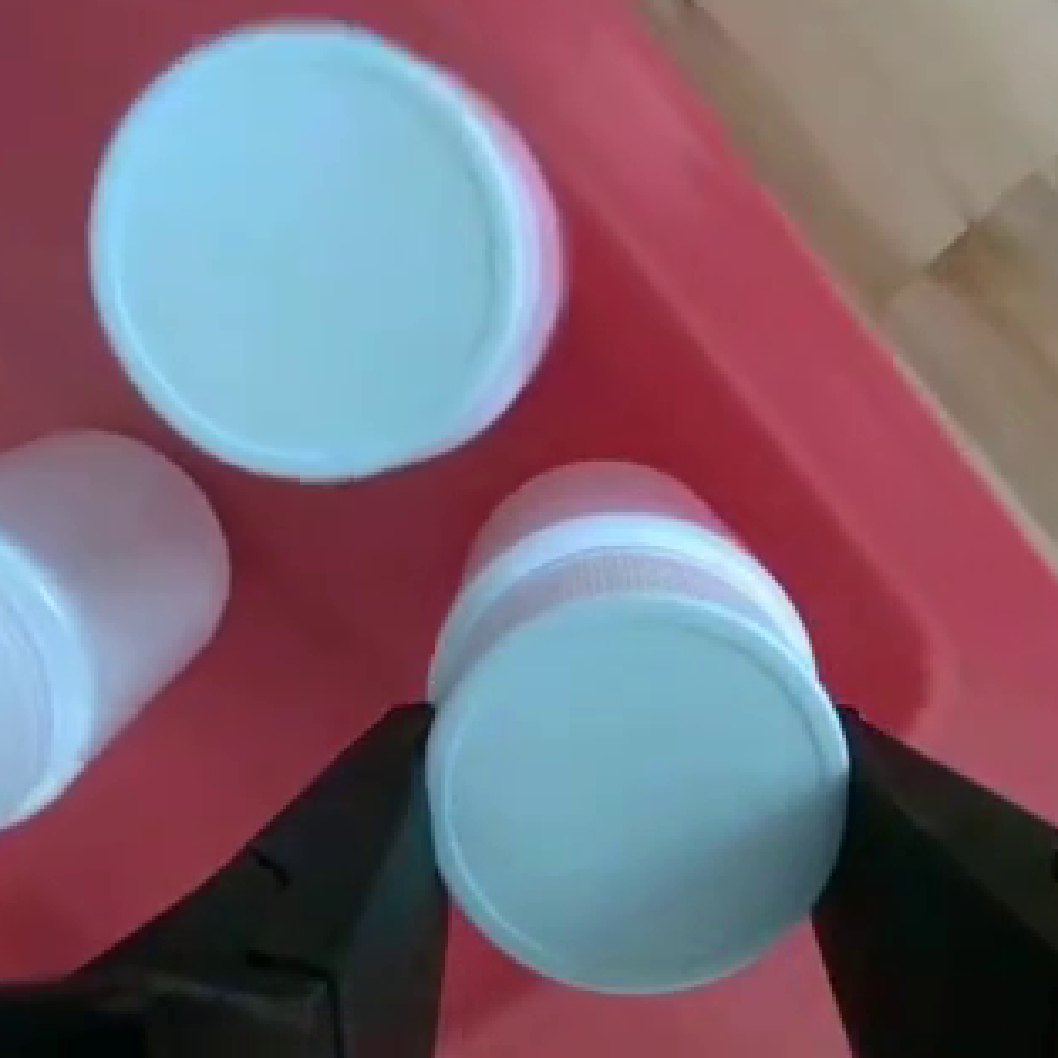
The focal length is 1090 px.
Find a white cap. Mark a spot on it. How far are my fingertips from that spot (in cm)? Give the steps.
Where the fingertips would meet: pixel (638, 745), depth: about 10.9 cm
White cap: pixel (325, 251), depth: about 8.7 cm
Ahead = object depth - fingertip depth = 8.7 - 10.9 = -2.2 cm
Right of the fingertips: about -2.7 cm
Down from the fingertips: about -4.3 cm
Distance = sqrt(ahead^2 + right^2 + down^2) = sqrt((-2.2)^2 + (-2.7)^2 + (-4.3)^2) = 5.5 cm
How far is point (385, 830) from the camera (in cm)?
7.8
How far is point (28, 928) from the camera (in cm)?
18.8
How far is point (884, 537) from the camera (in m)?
0.162
